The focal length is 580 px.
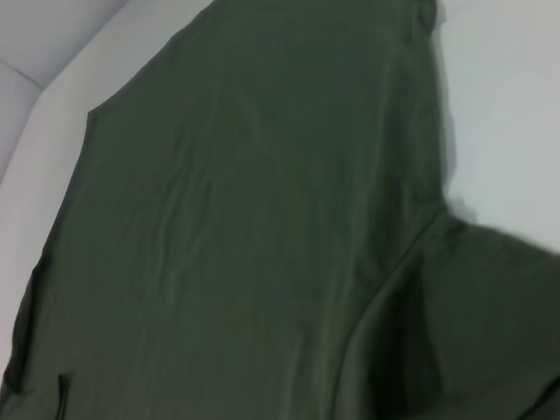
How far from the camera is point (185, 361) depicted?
0.376 meters

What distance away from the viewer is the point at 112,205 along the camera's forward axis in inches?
23.85

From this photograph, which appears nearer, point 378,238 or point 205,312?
point 378,238

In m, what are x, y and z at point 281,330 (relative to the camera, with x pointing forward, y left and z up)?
(0.321, -0.001, -0.066)

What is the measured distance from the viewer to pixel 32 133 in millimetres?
1085

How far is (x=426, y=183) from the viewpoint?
29.8cm

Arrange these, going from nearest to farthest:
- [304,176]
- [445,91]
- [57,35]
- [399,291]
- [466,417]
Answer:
[466,417] < [399,291] < [445,91] < [304,176] < [57,35]

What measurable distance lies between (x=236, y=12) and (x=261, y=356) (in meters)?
0.417

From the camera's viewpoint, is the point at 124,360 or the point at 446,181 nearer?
the point at 446,181

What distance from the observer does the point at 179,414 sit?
35.4cm

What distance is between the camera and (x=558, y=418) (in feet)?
0.655

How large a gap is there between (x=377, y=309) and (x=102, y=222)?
399 millimetres

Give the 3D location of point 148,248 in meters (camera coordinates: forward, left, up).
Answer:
(0.494, 0.111, -0.032)

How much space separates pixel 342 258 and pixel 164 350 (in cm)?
15.7

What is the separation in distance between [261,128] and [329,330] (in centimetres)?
20.5

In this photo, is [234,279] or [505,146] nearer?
[505,146]

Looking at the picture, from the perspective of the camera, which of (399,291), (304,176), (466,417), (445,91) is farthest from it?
(304,176)

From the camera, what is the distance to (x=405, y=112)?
0.336 meters

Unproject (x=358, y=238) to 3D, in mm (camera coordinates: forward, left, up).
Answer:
(310, -42, -15)

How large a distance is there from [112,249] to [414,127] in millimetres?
333

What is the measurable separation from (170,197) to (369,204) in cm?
24.4

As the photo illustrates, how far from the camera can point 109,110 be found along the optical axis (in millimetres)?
783

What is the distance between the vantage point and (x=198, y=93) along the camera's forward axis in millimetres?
585
